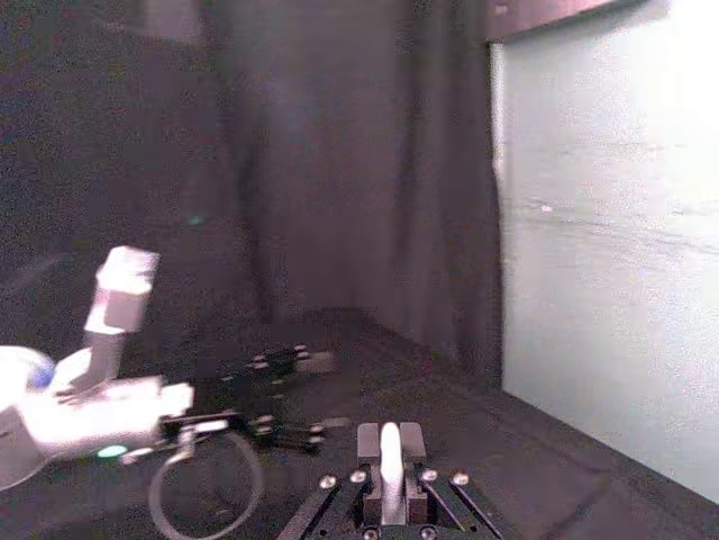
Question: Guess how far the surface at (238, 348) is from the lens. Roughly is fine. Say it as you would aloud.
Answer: Thirty-one inches.

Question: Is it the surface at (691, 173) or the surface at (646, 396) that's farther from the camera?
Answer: The surface at (646, 396).

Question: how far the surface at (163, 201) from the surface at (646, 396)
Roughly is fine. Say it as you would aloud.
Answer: Thirty-four inches.

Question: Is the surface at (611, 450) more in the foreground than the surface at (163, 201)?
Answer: Yep.

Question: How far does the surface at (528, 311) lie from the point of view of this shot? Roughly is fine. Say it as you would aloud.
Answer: Thirty-five inches.

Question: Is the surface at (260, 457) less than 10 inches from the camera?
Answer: Nope.

